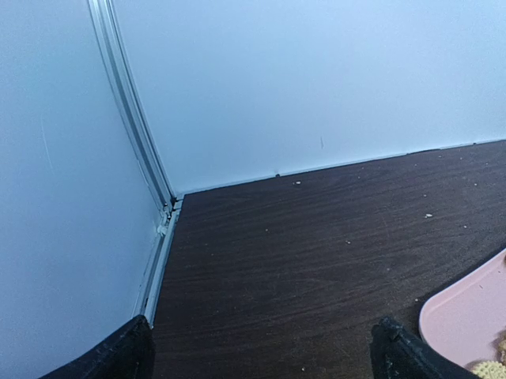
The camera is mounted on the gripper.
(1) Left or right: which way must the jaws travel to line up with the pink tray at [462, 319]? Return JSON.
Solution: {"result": "right"}
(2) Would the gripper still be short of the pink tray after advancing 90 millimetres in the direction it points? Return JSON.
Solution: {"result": false}
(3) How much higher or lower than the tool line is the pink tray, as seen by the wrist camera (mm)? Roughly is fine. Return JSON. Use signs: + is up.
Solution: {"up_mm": -95}
